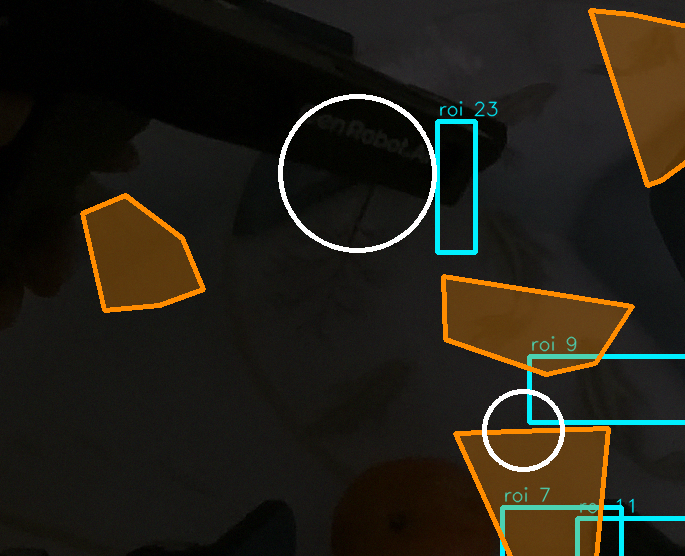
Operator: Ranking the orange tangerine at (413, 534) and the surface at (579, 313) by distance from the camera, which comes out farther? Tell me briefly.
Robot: The surface at (579, 313) is more distant.
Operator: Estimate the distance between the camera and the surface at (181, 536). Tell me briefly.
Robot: Roughly 0.180 meters from the viewpoint.
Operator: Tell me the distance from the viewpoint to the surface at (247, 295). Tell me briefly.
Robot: I'd say 0.226 meters.
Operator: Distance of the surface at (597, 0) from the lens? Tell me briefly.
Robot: Somewhere near 0.291 meters.
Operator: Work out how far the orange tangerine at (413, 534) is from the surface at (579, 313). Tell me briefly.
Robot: roughly 0.090 meters
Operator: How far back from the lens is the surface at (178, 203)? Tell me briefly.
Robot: I'd estimate 0.262 meters.
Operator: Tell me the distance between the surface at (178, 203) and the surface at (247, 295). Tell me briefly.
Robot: Estimated: 0.060 meters.
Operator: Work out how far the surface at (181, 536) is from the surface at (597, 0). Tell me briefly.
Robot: Just about 0.283 meters.
